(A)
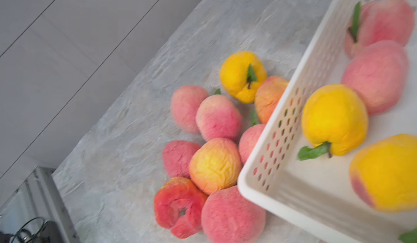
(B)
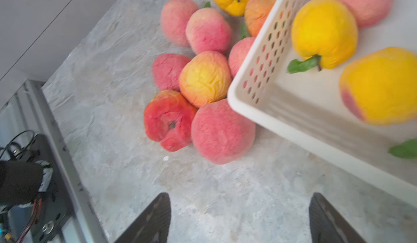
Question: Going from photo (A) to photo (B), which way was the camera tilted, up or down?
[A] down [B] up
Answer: [A] down

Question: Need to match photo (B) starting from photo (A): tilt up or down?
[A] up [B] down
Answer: [B] down

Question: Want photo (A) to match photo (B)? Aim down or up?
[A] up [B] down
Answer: [B] down

